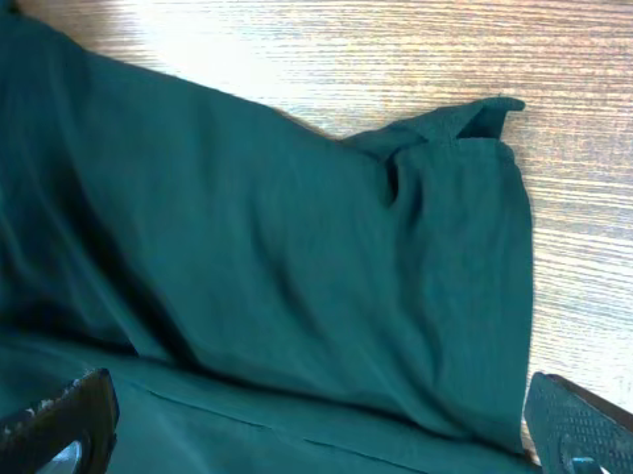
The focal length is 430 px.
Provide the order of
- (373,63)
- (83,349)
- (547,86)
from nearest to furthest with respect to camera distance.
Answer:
(547,86)
(373,63)
(83,349)

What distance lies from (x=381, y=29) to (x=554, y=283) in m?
0.166

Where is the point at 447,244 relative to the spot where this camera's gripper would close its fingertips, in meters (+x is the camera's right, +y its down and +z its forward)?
(0.066, -0.031, 0.127)

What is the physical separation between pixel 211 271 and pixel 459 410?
0.163 meters

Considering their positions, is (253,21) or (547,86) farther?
(253,21)

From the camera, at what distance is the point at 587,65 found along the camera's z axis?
207 mm

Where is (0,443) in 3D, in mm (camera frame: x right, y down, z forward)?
(-46, 30, 64)

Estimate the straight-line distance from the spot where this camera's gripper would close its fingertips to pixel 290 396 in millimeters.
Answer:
169

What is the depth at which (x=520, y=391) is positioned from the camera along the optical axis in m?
0.215

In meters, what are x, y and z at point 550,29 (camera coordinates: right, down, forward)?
(0.120, -0.106, 0.213)

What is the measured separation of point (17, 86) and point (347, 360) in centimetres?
29.0

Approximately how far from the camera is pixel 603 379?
0.205 metres

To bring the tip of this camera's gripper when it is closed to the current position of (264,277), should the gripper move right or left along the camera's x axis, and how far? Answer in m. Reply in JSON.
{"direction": "left", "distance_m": 0.034}

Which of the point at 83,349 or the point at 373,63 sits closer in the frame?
the point at 373,63

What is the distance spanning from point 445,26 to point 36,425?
0.244 metres

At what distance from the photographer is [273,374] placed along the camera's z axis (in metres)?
0.256

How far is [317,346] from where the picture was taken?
24.8 cm

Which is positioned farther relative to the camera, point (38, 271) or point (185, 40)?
point (38, 271)

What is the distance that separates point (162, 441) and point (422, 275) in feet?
0.638

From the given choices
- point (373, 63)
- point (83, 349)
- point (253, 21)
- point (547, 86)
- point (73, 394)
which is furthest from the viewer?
point (83, 349)

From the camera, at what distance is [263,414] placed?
9.85 inches

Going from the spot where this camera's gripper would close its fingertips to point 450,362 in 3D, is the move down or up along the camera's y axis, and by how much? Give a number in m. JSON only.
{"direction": "down", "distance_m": 0.033}

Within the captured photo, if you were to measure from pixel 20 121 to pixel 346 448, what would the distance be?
0.305m

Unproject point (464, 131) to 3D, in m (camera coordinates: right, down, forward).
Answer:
(0.074, -0.053, 0.211)

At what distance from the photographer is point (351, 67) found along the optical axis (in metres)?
0.245

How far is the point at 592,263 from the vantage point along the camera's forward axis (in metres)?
0.206

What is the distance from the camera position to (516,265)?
21.4 centimetres
